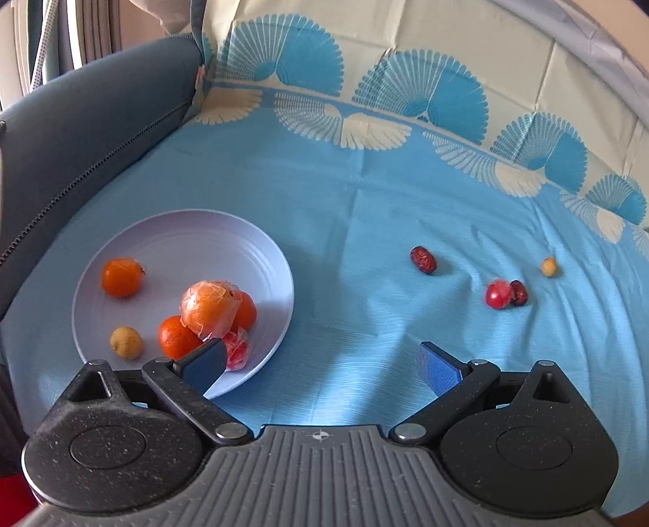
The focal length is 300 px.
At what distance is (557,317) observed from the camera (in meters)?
0.28

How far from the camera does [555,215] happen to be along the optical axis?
1.380 ft

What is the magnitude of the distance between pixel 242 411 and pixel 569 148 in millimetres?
729

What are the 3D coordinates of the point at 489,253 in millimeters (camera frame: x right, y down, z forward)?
(203, -22, 329)

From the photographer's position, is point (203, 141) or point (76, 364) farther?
point (203, 141)

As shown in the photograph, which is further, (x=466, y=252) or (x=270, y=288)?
(x=466, y=252)

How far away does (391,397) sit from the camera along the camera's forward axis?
0.20m

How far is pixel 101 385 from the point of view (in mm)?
71

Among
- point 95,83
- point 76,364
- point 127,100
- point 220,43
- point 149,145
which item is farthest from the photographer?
point 220,43

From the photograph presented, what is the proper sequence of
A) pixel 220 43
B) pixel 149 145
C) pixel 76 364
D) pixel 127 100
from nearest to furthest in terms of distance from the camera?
pixel 76 364 → pixel 127 100 → pixel 149 145 → pixel 220 43

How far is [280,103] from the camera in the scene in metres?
0.51

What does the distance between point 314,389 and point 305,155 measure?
0.33 meters

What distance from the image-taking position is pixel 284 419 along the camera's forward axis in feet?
0.62

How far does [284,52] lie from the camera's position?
0.45 meters

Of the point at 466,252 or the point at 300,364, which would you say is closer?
the point at 300,364

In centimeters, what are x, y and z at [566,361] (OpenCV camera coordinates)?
(26.2, 9.7, 23.7)

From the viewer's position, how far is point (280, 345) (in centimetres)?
22.5

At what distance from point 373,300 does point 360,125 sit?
0.36 metres

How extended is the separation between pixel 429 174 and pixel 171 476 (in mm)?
462

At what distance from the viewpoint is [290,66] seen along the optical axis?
1.535ft

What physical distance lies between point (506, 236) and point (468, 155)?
213 millimetres

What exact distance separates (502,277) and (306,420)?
264 mm

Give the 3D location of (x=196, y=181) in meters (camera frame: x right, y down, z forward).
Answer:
(-0.155, -0.112, 0.342)
